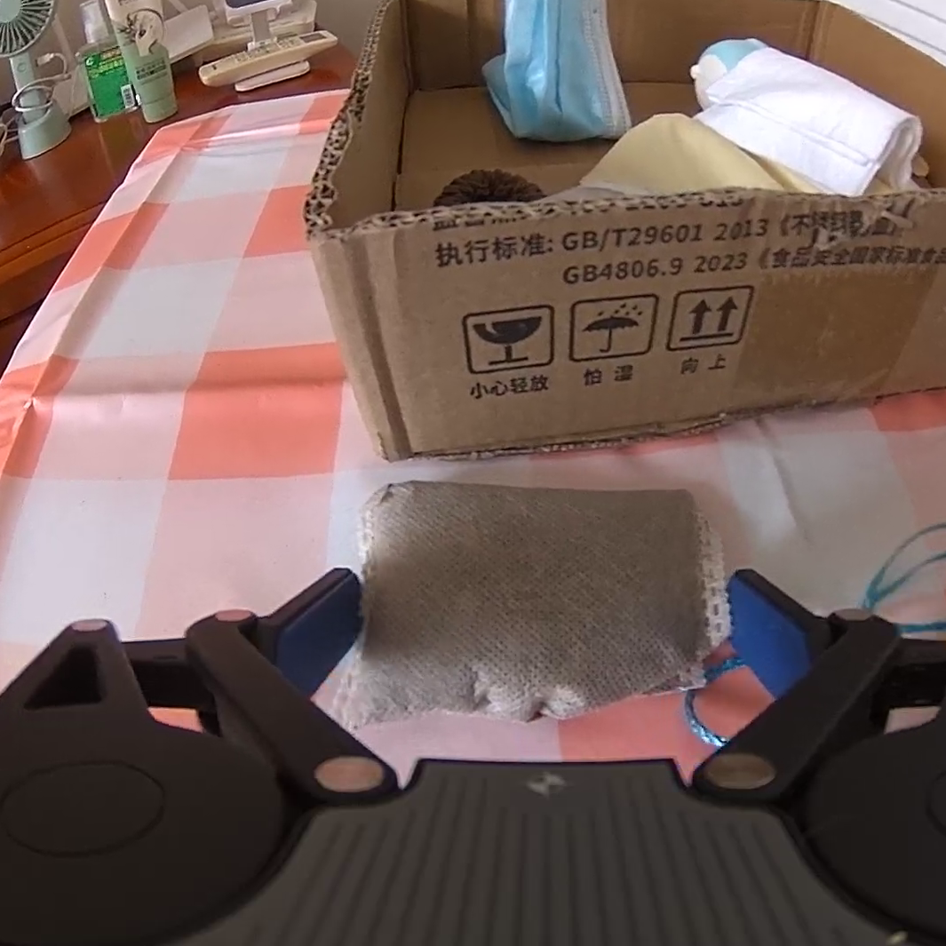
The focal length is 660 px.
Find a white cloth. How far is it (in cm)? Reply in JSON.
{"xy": [791, 112], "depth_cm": 21.9}
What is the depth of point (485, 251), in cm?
12.9
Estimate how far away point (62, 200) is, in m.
0.405
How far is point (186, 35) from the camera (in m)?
0.552
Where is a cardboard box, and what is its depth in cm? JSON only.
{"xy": [510, 324], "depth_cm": 14.5}
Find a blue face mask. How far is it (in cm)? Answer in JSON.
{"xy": [554, 84], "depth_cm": 24.8}
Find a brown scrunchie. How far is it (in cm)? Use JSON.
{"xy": [475, 184], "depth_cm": 21.5}
